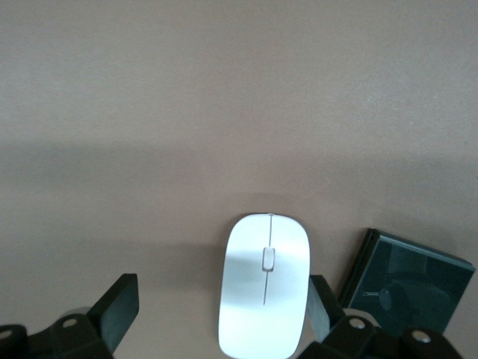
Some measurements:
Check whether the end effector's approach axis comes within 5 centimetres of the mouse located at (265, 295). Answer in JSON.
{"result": true}
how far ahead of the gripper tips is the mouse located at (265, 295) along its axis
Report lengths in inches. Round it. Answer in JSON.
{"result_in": 1}
